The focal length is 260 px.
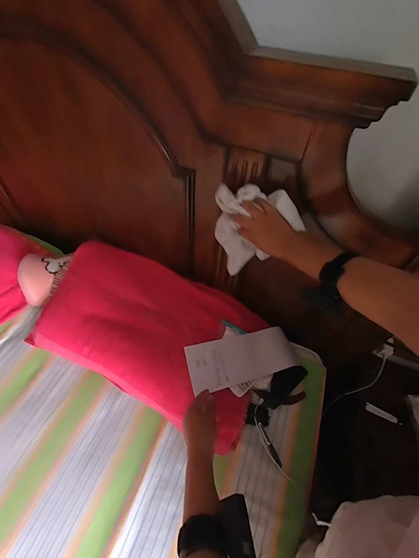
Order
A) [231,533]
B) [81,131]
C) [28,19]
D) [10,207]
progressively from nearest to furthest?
[231,533] → [28,19] → [81,131] → [10,207]

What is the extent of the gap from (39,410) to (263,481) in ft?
2.02

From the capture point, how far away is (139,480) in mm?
643

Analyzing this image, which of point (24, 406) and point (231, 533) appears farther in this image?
point (24, 406)

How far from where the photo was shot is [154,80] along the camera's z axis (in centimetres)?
49.5

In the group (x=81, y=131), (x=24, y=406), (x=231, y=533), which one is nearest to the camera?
(x=231, y=533)

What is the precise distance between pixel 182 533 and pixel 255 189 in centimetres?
57.0

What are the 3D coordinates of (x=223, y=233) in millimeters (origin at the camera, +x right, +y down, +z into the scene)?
(34, -111, 637)

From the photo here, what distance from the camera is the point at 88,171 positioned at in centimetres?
75.0

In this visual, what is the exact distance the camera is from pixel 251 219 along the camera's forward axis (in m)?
0.55

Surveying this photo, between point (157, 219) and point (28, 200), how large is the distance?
0.55 meters

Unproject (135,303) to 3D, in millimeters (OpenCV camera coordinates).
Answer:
(-225, 74, 801)

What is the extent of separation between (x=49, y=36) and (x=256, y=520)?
44.12 inches

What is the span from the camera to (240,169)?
1.780 feet

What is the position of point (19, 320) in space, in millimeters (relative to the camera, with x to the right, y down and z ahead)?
(-629, 137, 879)

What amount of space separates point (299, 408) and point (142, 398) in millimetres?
444

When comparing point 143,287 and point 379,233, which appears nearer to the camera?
point 379,233

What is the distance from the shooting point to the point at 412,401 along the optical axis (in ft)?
2.54

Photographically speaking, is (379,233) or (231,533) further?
(379,233)

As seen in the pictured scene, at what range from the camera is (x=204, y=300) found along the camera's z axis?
0.83m

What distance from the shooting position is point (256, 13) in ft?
1.53

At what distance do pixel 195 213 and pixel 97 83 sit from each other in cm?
33.4

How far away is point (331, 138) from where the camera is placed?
0.43 metres
